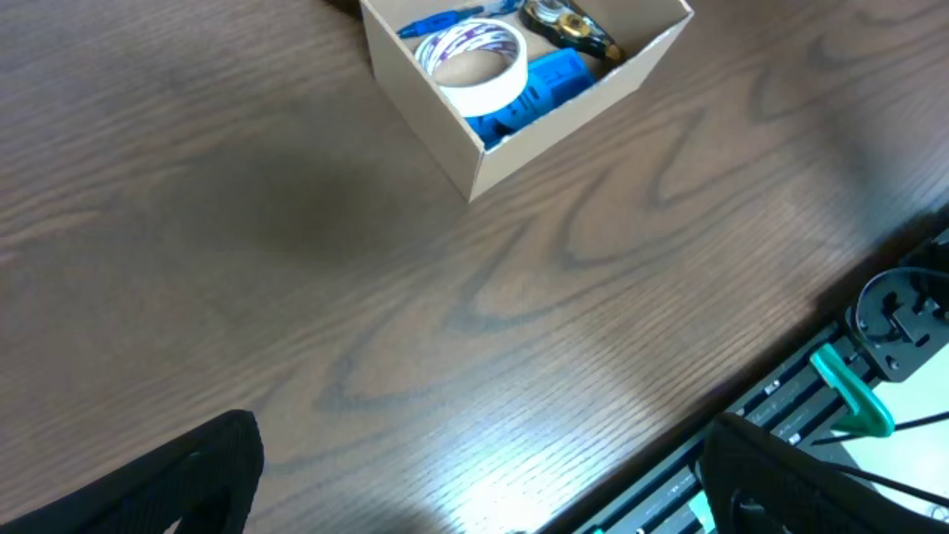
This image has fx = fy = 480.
The straight-line distance between the gripper tips and the tape roll is 15.1 inches.
